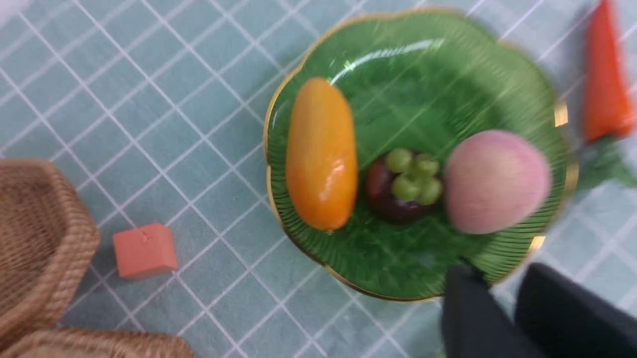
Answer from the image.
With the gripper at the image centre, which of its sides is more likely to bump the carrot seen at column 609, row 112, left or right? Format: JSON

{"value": "right"}

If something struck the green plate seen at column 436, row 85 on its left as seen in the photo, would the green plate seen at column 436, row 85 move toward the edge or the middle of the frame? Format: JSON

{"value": "the edge"}

